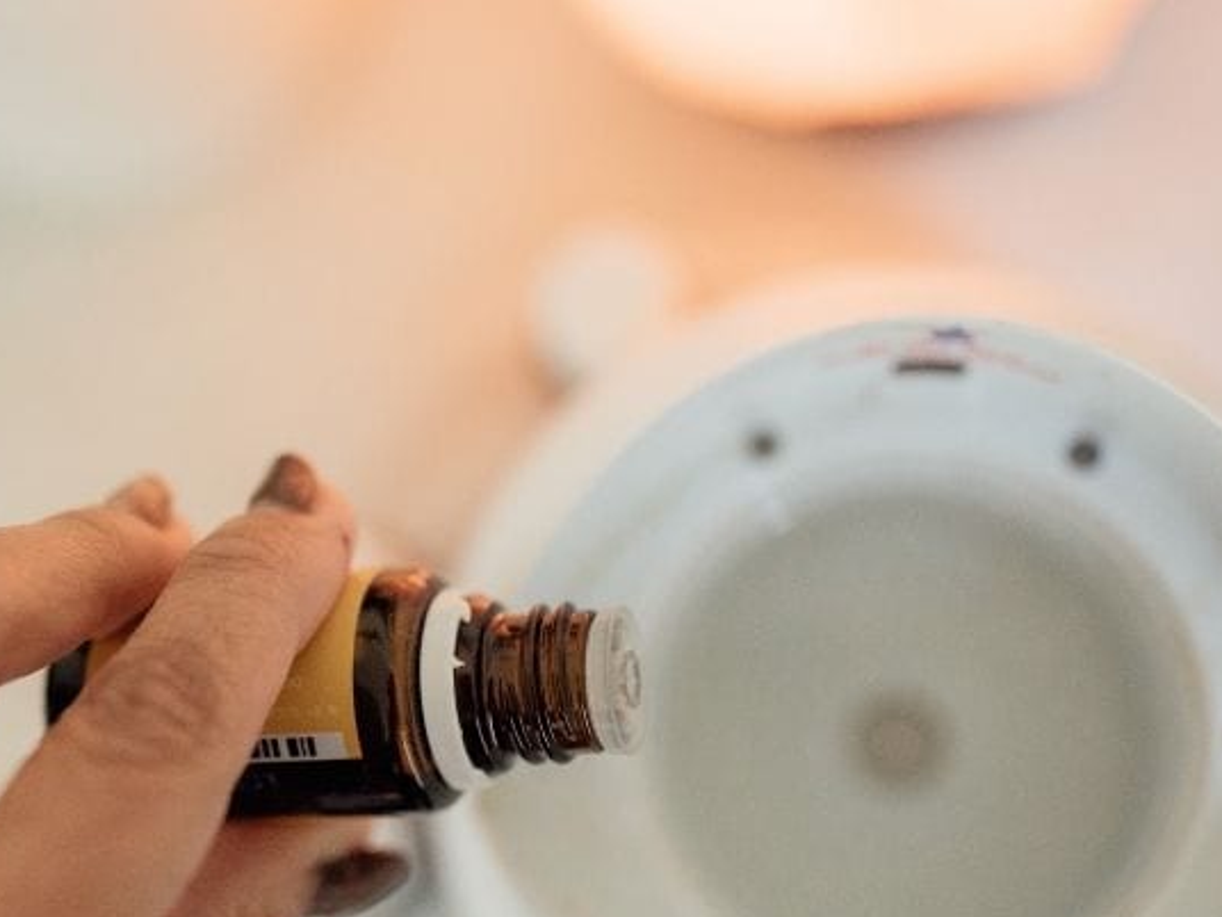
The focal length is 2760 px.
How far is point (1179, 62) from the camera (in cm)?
39.7
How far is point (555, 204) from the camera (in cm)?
40.6
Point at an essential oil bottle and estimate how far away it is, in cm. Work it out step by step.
Pixel: (425, 696)
Edge pixels: (51, 719), (639, 674)
Span in the image = √((639 − 51)² + (719 − 674)²) = 590 px
Actual span ≈ 6.2 cm
Distance from the camera = focal length × actual span / span in the image = 2760 × 6.2 / 590 = 29.0 cm
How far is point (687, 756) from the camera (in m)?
0.352
